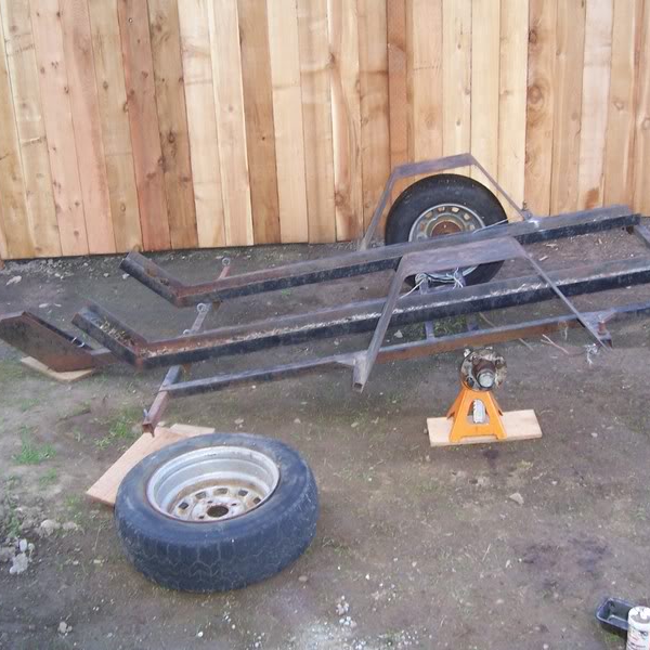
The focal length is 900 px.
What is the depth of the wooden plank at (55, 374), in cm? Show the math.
Edges: (20, 359), (91, 374)
Real span ≈ 29.4 cm
Span in pixels = √((91 − 20)² + (374 − 359)²) = 73 px
Distance from the camera = focal length × real span ÷ span in pixels = 900 × 29.4 ÷ 73 = 362.5 cm
